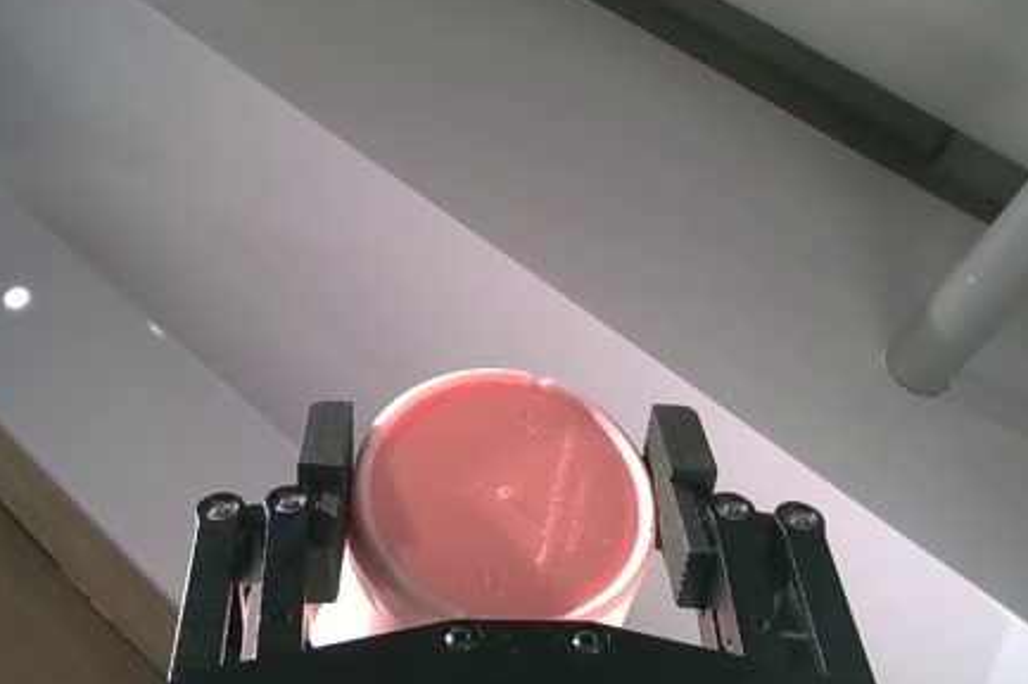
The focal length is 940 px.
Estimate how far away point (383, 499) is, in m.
0.156
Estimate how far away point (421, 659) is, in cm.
11.3
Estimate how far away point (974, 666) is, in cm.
62.5
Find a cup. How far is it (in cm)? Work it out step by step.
Position in the image: (504, 511)
Endpoints: (347, 509), (648, 489)
Size in the image = sqrt((648 - 347)^2 + (509 - 489)^2) = 302 px
Actual size: about 5.2 cm
Distance = focal length * actual size / size in the image = 940 * 5.2 / 302 = 16.2 cm
